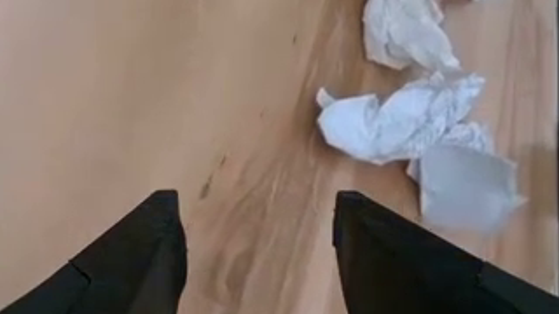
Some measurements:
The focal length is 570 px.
Prompt: Need the closer of the spot at column 34, row 227 and the spot at column 116, row 74 to the camera.
Response: The spot at column 34, row 227

Prompt: Distance of the spot at column 51, row 0 from the lens?
Response: 8 inches

Prompt: which one is more distant the spot at column 324, row 278 or the spot at column 165, row 173
Response: The spot at column 324, row 278

Prompt: I need to know if the spot at column 477, row 253 is closer than 20 inches to the camera.
Response: Yep

Prompt: For this image, determine the depth of the spot at column 6, row 6.
Response: 7 inches

